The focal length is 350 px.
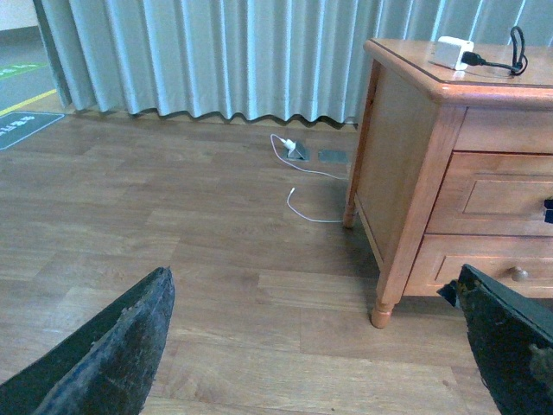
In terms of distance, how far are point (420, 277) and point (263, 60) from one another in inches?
50.35

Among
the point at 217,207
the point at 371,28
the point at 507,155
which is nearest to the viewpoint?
the point at 507,155

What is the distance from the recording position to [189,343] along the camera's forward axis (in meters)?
0.685

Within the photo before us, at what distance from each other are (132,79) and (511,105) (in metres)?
1.626

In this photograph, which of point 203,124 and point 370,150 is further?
point 203,124

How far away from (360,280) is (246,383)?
374 mm

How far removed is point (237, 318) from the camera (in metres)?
0.741

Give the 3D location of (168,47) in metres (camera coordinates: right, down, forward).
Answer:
(-0.485, -0.749, 1.550)

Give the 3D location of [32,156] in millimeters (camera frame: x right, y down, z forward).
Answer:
(-957, -223, 1341)

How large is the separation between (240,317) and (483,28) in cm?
148.3

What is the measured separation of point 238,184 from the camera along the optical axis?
121.2 centimetres

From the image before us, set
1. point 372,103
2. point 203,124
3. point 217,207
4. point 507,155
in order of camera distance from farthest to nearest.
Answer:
point 203,124 > point 217,207 > point 372,103 > point 507,155

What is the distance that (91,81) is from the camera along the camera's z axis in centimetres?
166.9

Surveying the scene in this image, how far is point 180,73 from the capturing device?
1.619 meters

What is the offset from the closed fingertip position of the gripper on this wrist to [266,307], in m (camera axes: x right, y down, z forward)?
(-0.032, 0.193, 0.669)

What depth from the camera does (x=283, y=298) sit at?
792mm

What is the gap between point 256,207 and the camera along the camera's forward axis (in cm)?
109.8

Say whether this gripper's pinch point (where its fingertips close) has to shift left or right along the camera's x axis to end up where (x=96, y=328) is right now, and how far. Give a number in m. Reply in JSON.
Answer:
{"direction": "left", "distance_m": 0.048}

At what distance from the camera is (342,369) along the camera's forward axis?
647 mm

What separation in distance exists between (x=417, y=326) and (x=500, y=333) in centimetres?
73.3

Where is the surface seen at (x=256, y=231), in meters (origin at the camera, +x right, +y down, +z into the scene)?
(-0.057, 0.053, 0.999)

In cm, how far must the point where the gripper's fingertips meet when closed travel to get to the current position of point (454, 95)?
42.1

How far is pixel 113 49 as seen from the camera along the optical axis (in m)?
1.553

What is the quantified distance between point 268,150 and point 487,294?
1393 mm

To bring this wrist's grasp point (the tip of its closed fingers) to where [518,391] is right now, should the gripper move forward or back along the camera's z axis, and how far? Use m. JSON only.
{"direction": "back", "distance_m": 0.026}

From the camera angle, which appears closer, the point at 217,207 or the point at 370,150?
the point at 370,150

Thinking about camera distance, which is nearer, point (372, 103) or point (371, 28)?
point (372, 103)
